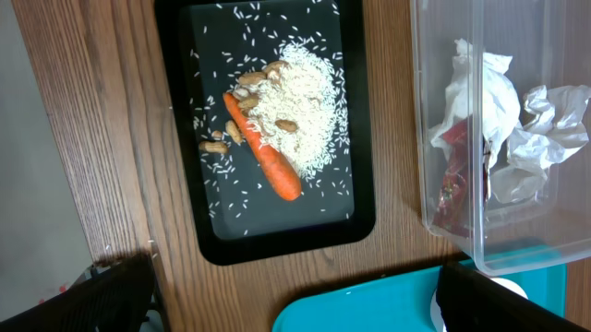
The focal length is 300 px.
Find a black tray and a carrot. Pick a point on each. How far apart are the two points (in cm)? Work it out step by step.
Black tray: pixel (327, 219), depth ~ 35.3 cm
Carrot: pixel (282, 176), depth ~ 31.1 cm
Offset in the image plane ~ 7.3 cm
Depth offset = 35.3 - 31.1 = 4.2 cm
Straight-line distance = sqrt(offset in the image plane**2 + depth offset**2) = sqrt(7.3**2 + 4.2**2) = 8.4 cm
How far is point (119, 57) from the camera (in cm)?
28.6
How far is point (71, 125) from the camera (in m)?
0.29
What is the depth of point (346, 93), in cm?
32.9
